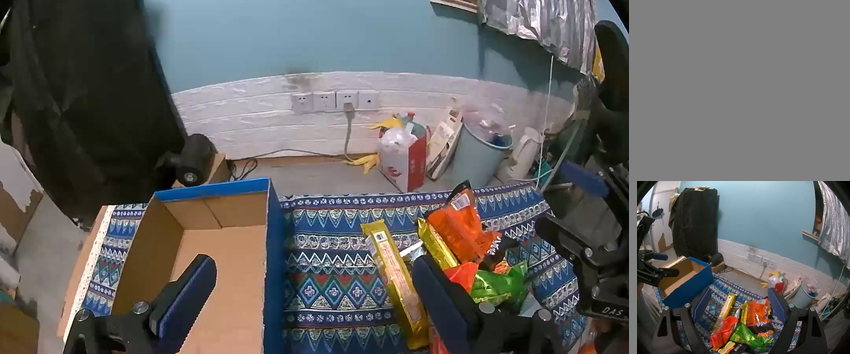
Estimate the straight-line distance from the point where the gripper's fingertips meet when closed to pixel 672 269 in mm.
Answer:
144

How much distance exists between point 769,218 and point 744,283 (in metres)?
0.794

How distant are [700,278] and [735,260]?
0.769m

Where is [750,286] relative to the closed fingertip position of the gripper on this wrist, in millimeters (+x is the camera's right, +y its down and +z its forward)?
(120, 200, 835)

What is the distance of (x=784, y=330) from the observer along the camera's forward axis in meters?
0.042

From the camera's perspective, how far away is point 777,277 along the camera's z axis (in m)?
0.726

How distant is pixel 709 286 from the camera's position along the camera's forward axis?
41.4 cm

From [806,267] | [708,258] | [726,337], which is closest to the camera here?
[726,337]

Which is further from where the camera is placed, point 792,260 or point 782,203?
point 792,260

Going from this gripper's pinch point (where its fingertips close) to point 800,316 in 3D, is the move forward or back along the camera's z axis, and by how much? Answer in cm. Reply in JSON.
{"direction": "back", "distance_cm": 7.5}

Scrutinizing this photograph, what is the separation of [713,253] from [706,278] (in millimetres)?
817

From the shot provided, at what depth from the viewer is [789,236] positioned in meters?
0.631

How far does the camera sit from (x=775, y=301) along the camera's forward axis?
8.7cm

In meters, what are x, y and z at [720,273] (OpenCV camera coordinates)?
(-0.276, 0.083, 1.127)

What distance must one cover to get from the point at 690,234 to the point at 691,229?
0.163 feet

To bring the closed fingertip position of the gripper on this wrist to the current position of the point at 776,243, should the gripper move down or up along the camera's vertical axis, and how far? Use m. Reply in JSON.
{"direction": "up", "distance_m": 0.271}

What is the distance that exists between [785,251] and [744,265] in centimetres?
53.9

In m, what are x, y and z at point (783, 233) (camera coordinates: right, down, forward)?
(0.411, -0.325, 0.654)

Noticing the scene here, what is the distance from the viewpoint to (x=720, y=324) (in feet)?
0.677

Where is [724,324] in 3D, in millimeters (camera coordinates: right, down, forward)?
(-47, 179, 208)

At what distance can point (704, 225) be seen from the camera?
0.821 m

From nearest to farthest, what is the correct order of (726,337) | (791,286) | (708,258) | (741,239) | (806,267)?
(726,337)
(806,267)
(791,286)
(741,239)
(708,258)

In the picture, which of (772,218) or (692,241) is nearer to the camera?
(772,218)

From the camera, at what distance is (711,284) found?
0.426 metres

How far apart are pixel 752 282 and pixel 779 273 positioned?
1.210ft

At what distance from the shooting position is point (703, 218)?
75.7 centimetres
